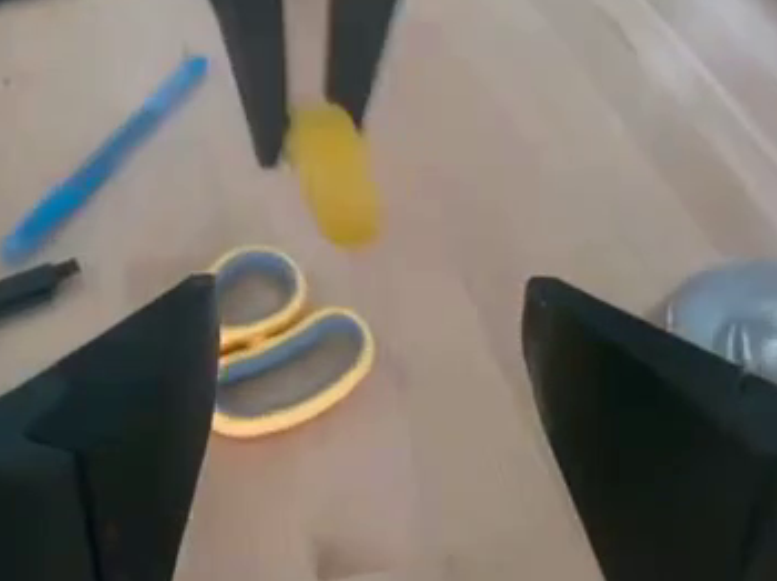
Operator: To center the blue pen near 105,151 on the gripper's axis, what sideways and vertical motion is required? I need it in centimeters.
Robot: left by 9.7 cm, down by 3.4 cm
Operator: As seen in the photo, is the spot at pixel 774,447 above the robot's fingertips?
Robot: no
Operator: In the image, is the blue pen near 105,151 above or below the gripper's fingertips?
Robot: above
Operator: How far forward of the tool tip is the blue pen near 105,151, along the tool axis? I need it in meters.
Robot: 0.216 m
